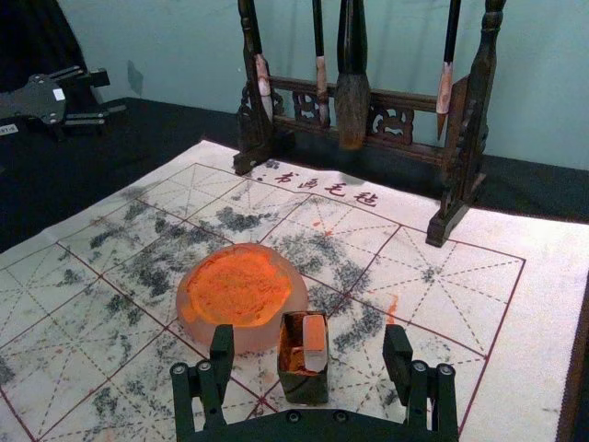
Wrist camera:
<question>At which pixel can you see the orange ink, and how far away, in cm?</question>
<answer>x=237, y=288, 27.5 cm</answer>
